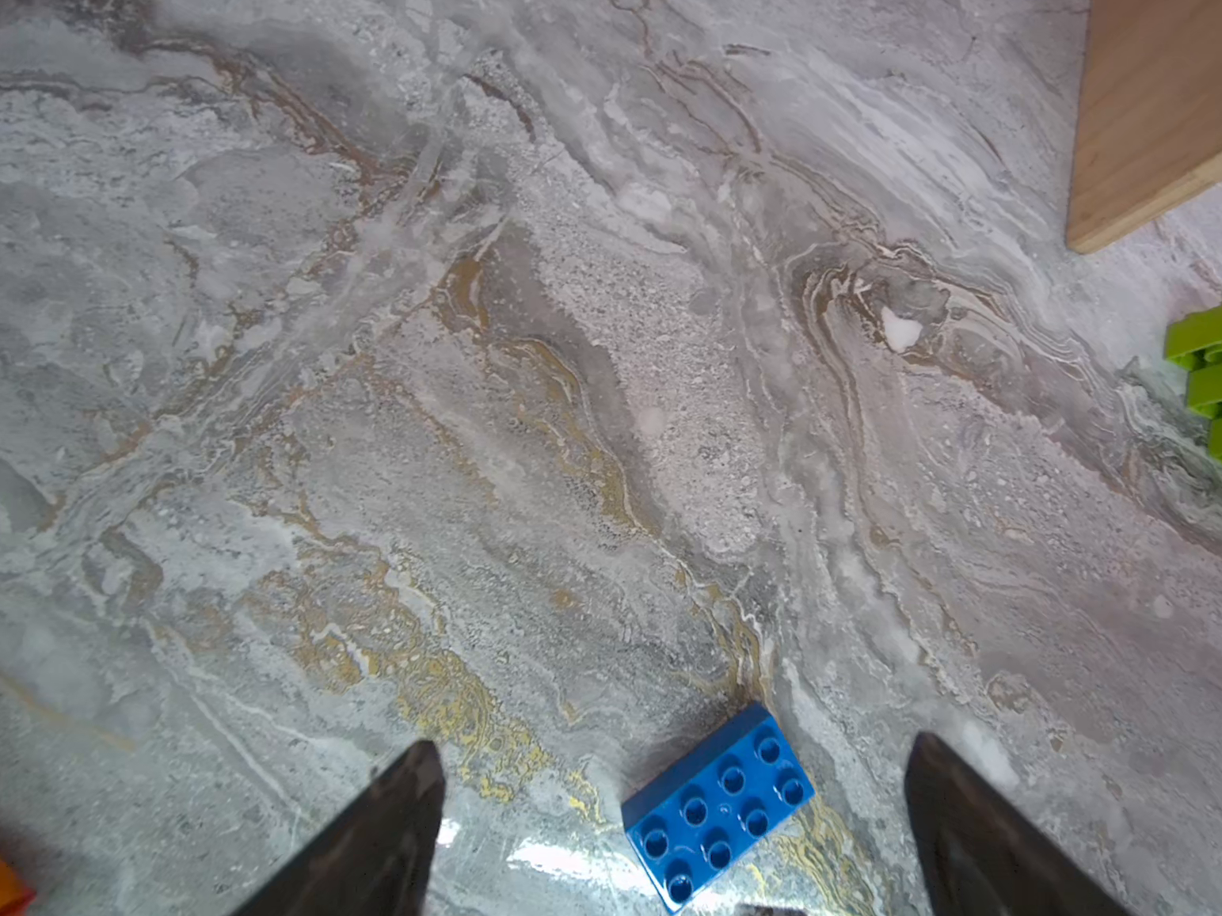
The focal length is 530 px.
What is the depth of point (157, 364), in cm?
19.4
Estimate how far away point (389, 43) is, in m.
0.227
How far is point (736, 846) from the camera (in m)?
0.187
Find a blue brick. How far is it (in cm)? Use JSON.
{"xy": [738, 786], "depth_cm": 18.8}
